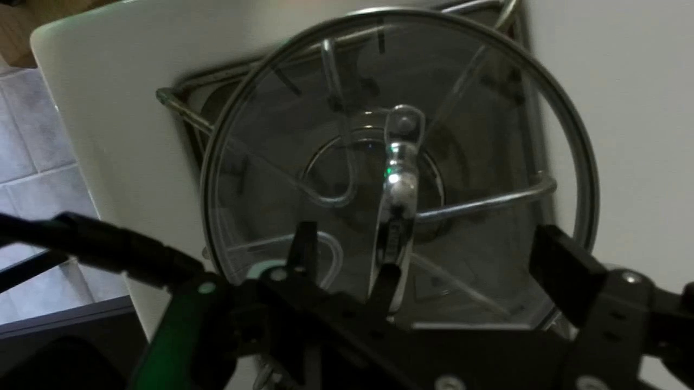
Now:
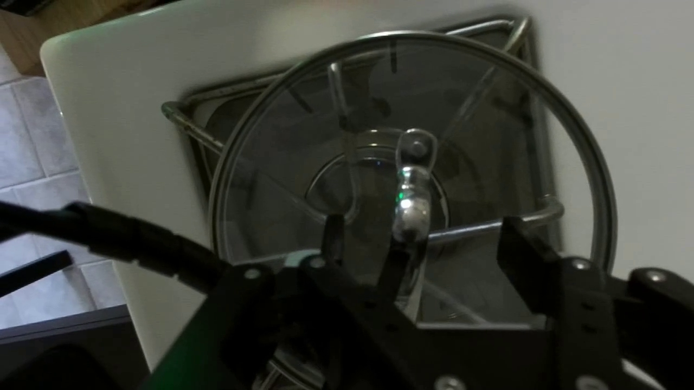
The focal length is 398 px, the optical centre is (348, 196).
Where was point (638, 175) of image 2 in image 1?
[628, 150]
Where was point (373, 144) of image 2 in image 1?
[367, 126]
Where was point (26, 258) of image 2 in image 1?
[21, 255]
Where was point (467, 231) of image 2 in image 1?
[462, 209]
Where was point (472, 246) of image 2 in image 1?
[467, 224]
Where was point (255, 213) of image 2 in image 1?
[252, 197]
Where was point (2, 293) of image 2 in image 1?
[2, 289]
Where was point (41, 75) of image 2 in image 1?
[31, 66]
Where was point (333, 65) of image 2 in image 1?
[325, 44]
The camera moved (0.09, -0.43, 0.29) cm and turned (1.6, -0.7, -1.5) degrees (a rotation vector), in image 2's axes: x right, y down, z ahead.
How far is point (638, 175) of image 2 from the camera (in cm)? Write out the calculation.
In image 1: (628, 150)
Lens distortion: small
Corrected for the turn = (628, 150) rotated by (-1.6, 0.7, 1.5) degrees = (636, 168)
Shift in y = 168 - 175 = -7 px, too small to triangulate
Depth by eye ≈ 23.3 cm
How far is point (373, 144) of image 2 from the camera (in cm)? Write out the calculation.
In image 1: (367, 126)
Lens distortion: small
Corrected for the turn = (367, 126) rotated by (-1.6, 0.7, 1.5) degrees = (373, 138)
Shift in y = 138 - 144 = -6 px, too small to triangulate
Depth by eye ≈ 24.5 cm
